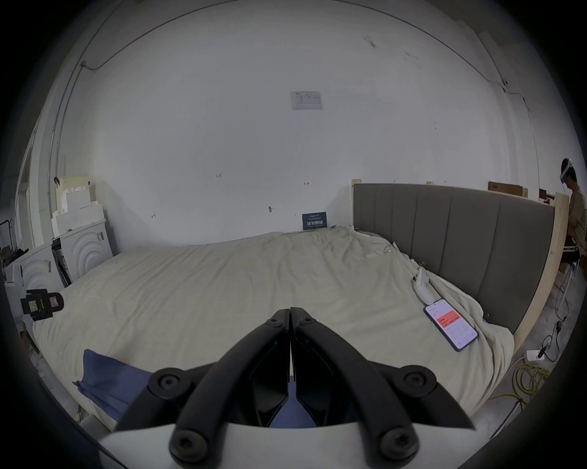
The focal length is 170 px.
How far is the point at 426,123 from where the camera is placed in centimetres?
108.5

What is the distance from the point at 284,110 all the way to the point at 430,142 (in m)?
1.348

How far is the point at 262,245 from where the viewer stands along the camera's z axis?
3.164 ft

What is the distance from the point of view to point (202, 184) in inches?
43.16

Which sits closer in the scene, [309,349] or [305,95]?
[309,349]

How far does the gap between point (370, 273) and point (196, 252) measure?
0.945 meters

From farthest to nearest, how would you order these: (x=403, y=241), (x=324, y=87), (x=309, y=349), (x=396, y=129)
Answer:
(x=396, y=129) > (x=324, y=87) > (x=403, y=241) > (x=309, y=349)

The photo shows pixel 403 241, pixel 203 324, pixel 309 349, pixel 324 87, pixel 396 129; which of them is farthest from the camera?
pixel 396 129

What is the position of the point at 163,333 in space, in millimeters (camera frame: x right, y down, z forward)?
(-354, 268, 332)

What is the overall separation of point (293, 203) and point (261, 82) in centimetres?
95.6

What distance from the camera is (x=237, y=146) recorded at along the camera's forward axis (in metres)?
1.054

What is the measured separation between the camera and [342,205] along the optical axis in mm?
1233

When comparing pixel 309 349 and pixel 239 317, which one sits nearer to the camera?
pixel 309 349

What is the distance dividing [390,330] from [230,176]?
1200mm

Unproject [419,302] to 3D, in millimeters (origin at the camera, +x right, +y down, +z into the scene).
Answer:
(343, 185, 371)

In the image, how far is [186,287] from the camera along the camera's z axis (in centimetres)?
55.6

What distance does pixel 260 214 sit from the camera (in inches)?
47.07

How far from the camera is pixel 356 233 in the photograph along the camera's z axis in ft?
3.007

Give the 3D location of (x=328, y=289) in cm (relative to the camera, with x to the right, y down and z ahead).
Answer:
(10.7, 16.6, 50.7)

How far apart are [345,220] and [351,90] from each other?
41.32 inches

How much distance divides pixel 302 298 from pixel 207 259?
1.929 feet

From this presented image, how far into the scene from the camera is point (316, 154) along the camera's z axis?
1121 millimetres

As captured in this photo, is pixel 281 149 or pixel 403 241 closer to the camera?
pixel 403 241
